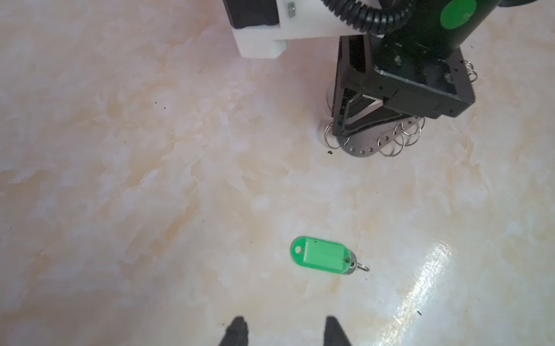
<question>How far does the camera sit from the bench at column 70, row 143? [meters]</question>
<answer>About 0.234 m.</answer>
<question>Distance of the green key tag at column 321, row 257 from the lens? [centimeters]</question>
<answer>22.1 cm.</answer>
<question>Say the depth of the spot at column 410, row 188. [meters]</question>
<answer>0.248 m.</answer>
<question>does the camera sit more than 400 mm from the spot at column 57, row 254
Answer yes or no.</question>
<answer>no</answer>
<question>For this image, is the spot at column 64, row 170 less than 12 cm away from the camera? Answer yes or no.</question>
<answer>no</answer>
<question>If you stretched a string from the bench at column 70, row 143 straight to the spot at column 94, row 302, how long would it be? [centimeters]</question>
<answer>~12.2 cm</answer>
